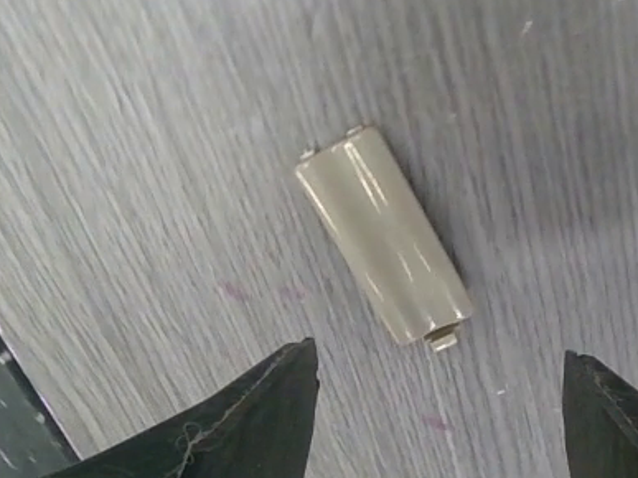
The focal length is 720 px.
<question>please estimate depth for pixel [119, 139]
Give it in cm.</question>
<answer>It's roughly 19cm from the lens.</answer>
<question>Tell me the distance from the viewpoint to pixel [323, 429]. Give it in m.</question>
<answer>I'd say 0.22m.</answer>
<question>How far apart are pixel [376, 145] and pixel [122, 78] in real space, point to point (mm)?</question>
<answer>About 61mm.</answer>
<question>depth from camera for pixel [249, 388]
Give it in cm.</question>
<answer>About 12cm.</answer>
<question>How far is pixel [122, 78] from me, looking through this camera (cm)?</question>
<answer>Pixel [122, 78] sits about 18cm away.</answer>
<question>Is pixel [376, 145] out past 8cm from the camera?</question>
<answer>yes</answer>
